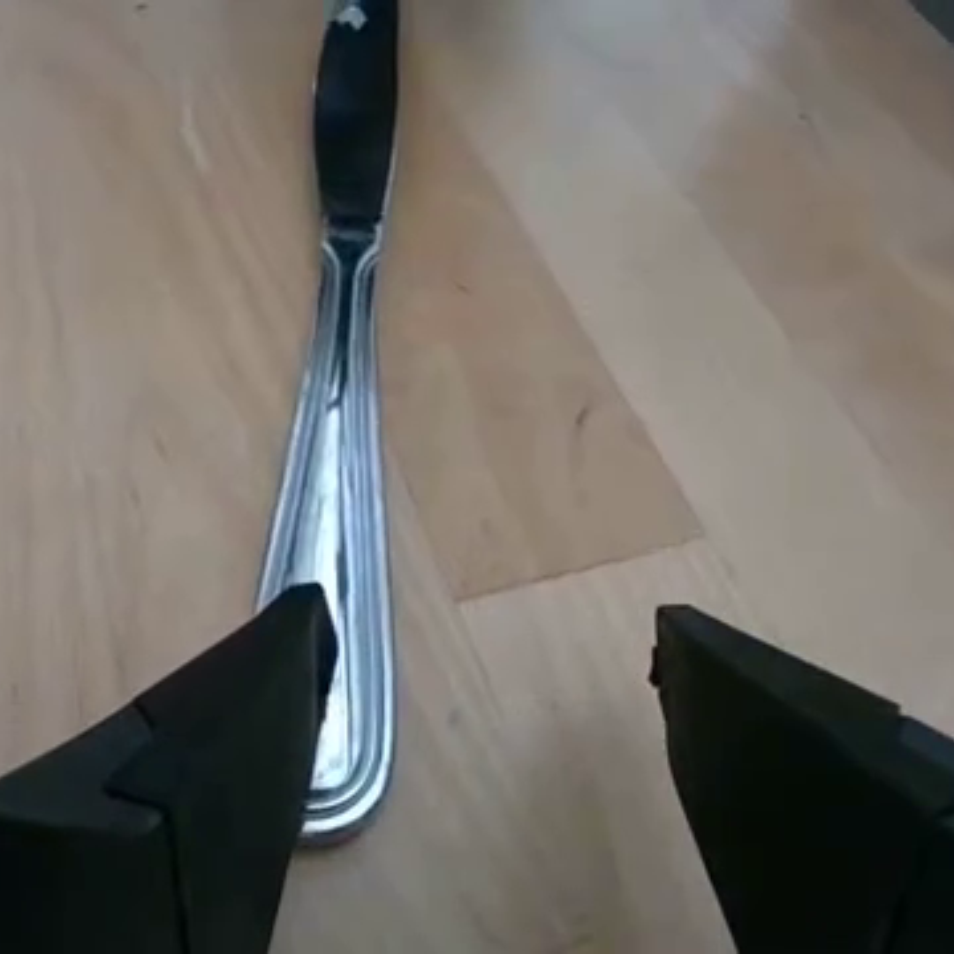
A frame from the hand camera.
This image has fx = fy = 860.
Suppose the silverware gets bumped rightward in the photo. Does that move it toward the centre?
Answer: yes
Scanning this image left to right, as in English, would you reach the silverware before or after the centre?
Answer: before
